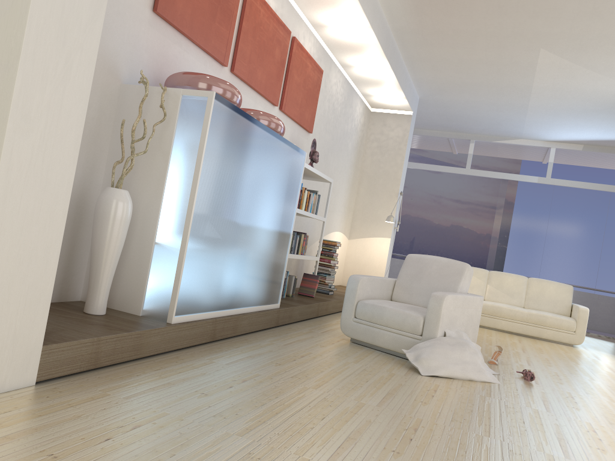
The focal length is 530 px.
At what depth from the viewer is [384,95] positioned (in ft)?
27.1

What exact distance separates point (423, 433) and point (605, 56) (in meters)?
5.76

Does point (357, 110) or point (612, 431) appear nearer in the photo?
point (612, 431)

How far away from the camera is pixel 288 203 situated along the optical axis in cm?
451

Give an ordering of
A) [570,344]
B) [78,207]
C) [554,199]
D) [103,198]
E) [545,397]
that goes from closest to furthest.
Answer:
[103,198], [78,207], [545,397], [570,344], [554,199]

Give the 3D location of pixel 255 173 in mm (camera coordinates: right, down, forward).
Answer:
(-374, -413, 3833)

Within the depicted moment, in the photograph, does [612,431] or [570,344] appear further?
[570,344]

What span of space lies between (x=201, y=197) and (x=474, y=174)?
28.9ft

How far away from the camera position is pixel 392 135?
29.4 feet

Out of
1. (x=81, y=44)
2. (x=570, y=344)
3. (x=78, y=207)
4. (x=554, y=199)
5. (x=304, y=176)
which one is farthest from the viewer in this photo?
(x=554, y=199)

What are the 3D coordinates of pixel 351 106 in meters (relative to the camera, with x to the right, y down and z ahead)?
(0.67, -1.87, 8.03)

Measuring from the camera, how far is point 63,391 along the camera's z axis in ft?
7.15

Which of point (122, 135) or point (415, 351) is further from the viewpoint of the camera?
point (415, 351)

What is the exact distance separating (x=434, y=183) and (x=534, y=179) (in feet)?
19.5

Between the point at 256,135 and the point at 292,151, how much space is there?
0.71 meters

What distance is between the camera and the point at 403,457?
6.92ft

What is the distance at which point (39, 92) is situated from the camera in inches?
77.9

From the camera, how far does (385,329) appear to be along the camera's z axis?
4.34 m

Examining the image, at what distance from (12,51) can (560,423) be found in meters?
3.28

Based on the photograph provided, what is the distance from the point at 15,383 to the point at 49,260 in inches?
19.5

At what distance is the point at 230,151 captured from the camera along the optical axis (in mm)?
3443

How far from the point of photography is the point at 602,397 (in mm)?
4082

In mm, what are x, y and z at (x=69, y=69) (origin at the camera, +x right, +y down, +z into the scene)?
(-936, -634, 2093)
